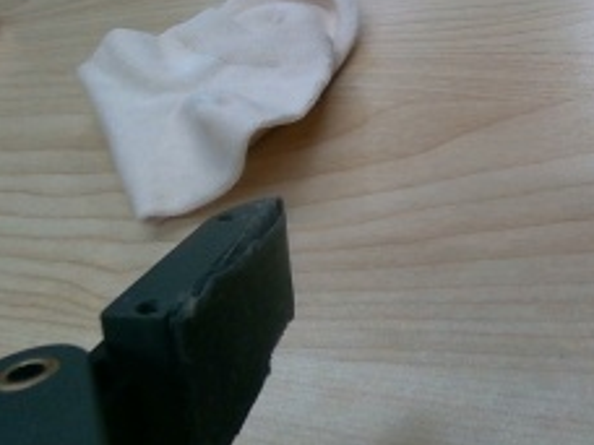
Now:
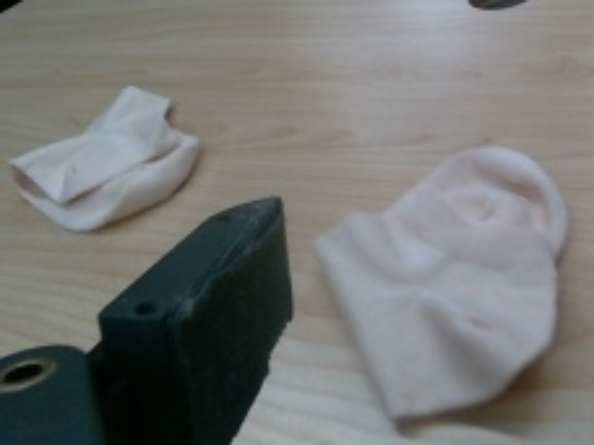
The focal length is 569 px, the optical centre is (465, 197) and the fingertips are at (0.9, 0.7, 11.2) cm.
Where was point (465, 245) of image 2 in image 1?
[238, 48]
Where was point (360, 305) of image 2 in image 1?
[117, 117]
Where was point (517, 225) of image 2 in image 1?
[303, 29]
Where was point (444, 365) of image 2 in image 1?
[200, 161]
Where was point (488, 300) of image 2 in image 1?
[255, 93]
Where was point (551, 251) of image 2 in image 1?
[330, 44]
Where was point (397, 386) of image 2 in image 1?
[147, 186]
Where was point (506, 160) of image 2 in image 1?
out of view
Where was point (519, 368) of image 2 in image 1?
[253, 132]
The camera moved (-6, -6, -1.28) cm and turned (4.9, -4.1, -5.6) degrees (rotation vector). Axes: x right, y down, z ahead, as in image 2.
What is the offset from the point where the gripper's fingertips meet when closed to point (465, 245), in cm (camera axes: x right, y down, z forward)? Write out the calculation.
Same point in image 1: (238, 48)
Lens distortion: small
Corrected for the turn = (238, 48) rotated by (-4.9, 4.1, 5.6) degrees = (300, 83)
Parallax in x = 300 - 465 = -165 px
Pixels from centre = 300 - 465 = -165 px
Depth = (focal length · move right - pixels from centre · move ahead) / parallax = (569 · (-6) - (-165) · (-1.28)) / (-165) = (-3414 - 211.2) / (-165) = -3625.2 / (-165) = 22.0 cm
Right of the camera = (x - centre x) · depth / focal length = (465 - 465) · 22.0 / 569 = 0.0 cm
Down from the camera = (y - centre y) · depth / focal length = (245 - 197) · 22.0 / 569 = 1.9 cm
From the fingertips = (right, down, depth) - fingertips = (0.0, 1.9, 22.0) - (0.9, 0.7, 11.2) = (-0.9, 1.2, 10.8) cm
Would the fingertips close on that exact spot? no
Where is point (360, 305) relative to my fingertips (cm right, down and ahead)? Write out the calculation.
Same point in image 1: (117, 117)
Lens distortion: small
Corrected for the turn = (117, 117) rotated by (-4.9, 4.1, 5.6) degrees = (180, 138)
Parallax in x = 180 - 360 = -180 px
Pixels from centre = 180 - 465 = -285 px
Depth = (focal length · move right - pixels from centre · move ahead) / parallax = (569 · (-6) - (-285) · (-1.28)) / (-180) = (-3414 - 364.8) / (-180) = -3778.8 / (-180) = 21.0 cm
Right of the camera = (x - centre x) · depth / focal length = (360 - 465) · 21.0 / 569 = -3.9 cm
Down from the camera = (y - centre y) · depth / focal length = (305 - 197) · 21.0 / 569 = 4.0 cm
From the fingertips = (right, down, depth) - fingertips = (-3.9, 4.0, 21.0) - (0.9, 0.7, 11.2) = (-4.8, 3.3, 9.8) cm
Would the fingertips close on that exact spot? no
